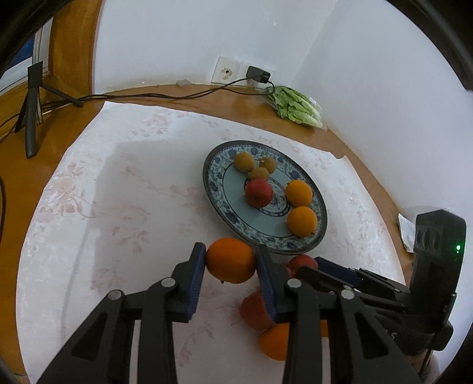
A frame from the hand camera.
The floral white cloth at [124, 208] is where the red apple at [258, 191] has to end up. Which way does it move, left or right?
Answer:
left
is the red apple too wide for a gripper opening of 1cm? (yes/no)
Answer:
yes
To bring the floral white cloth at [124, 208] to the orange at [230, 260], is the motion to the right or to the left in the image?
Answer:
right
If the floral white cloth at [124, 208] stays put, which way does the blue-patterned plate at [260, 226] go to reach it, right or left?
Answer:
left
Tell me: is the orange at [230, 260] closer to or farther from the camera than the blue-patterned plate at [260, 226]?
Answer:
closer
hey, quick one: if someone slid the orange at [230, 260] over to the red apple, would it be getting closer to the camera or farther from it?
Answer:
farther
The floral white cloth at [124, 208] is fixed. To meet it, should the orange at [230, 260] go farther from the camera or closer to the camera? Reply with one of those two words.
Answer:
farther
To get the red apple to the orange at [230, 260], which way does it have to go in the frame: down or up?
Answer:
down
